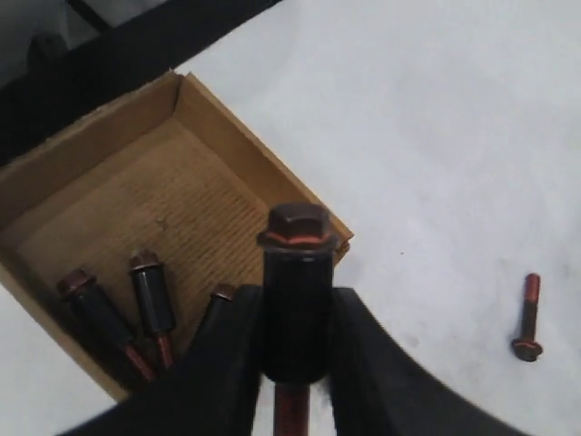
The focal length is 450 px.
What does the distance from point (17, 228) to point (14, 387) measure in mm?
86

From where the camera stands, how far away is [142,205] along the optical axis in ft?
0.95

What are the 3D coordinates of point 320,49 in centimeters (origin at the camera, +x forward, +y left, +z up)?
(41.0, -2.7, 13.6)

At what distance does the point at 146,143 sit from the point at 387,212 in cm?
18.9

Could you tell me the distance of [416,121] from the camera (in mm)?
413

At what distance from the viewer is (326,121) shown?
376 millimetres

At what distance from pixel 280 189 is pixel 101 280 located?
0.399 ft

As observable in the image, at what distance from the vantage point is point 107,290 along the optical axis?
0.26m

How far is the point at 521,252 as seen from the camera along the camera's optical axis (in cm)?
38.8

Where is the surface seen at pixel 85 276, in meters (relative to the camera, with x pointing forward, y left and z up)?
(0.248, 0.113, -0.043)

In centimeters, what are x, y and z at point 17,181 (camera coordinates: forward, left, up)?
(24.2, 14.6, 0.9)

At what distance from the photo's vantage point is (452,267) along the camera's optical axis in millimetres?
356

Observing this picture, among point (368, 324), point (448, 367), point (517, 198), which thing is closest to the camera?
point (368, 324)

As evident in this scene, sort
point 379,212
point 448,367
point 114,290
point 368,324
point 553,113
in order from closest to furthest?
point 368,324 → point 114,290 → point 448,367 → point 379,212 → point 553,113

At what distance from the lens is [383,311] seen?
1.046 feet

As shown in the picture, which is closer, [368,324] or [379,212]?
[368,324]

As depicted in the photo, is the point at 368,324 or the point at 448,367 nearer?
the point at 368,324

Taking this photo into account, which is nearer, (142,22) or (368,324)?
(368,324)

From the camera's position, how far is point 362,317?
0.319ft

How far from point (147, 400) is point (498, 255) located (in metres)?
0.37

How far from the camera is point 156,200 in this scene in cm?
29.5

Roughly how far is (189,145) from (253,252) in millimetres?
90

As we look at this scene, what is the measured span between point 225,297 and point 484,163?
281mm
